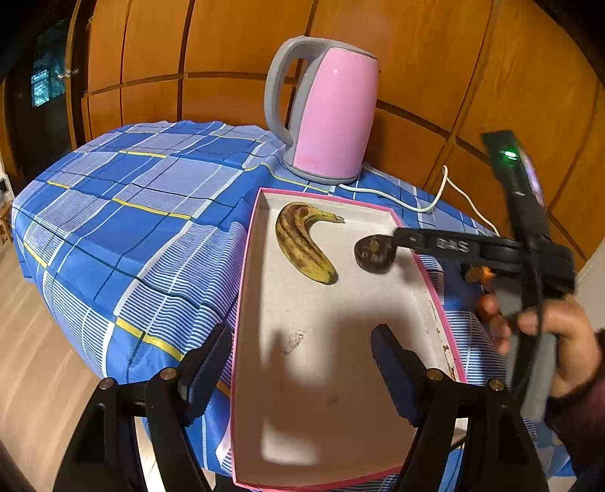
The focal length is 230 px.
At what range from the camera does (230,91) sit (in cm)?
47.5

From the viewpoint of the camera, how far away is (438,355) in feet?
0.593

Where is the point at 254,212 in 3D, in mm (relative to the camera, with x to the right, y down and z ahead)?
(-48, -53, 234)

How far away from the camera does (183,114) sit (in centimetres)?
54.7

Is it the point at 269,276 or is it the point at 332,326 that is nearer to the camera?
the point at 332,326

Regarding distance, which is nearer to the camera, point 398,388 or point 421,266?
point 398,388

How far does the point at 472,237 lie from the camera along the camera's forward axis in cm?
11.8

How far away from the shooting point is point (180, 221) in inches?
10.01

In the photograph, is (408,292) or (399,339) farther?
(408,292)

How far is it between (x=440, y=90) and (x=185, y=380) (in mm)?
587

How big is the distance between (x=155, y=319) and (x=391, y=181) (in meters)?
0.468

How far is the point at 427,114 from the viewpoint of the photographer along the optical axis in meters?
0.372

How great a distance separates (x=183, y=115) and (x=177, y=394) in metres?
0.772

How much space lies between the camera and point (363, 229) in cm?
30.2

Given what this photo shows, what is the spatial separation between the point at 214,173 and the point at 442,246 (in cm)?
34.3

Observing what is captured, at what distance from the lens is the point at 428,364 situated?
181mm

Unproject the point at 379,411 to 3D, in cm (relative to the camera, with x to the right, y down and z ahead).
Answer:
(6.1, 11.5, 14.7)
